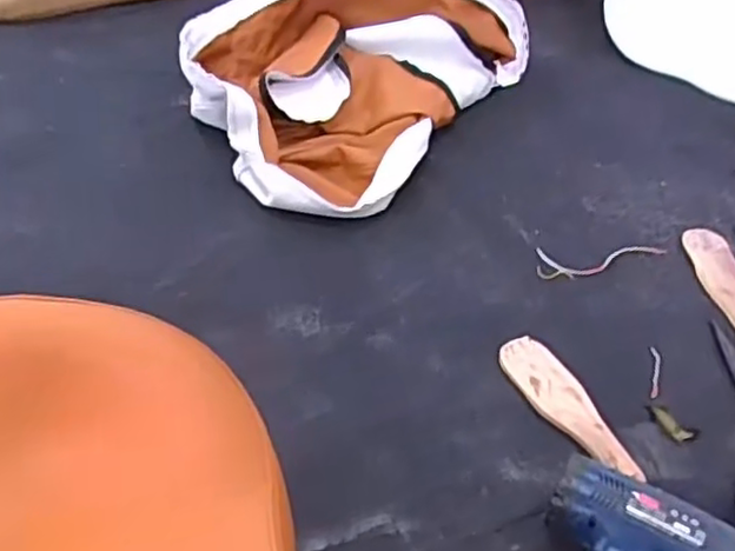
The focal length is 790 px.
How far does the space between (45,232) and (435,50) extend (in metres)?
0.670

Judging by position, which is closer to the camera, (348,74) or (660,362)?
(660,362)

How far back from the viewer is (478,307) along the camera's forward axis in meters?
0.960

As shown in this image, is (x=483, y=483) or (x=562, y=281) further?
(x=562, y=281)

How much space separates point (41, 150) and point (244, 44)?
0.384 metres

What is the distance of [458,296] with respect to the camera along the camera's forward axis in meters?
0.978

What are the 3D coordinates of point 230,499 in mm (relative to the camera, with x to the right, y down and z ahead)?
(-98, 162, 581)

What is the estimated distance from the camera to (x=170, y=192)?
3.640ft

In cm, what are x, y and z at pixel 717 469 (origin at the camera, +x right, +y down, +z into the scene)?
(34.9, 19.3, 77.1)

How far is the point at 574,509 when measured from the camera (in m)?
0.695

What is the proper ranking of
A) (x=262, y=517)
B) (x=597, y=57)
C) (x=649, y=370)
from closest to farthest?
(x=262, y=517)
(x=649, y=370)
(x=597, y=57)

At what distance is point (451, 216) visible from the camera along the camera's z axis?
42.83 inches

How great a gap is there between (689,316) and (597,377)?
0.513ft

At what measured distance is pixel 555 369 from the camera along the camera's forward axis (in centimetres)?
87.3

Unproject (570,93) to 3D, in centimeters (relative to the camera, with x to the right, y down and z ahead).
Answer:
(36.2, -32.4, 138.0)

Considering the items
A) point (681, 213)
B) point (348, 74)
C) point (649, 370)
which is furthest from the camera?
point (348, 74)

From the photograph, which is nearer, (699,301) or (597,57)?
(699,301)

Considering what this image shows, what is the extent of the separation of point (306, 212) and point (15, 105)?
1.905 feet

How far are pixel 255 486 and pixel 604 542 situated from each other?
1.029ft

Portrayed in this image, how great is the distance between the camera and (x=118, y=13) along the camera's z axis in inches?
63.75

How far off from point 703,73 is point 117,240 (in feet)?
3.389

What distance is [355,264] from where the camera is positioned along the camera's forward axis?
39.85 inches

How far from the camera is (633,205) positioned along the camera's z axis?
111.5cm
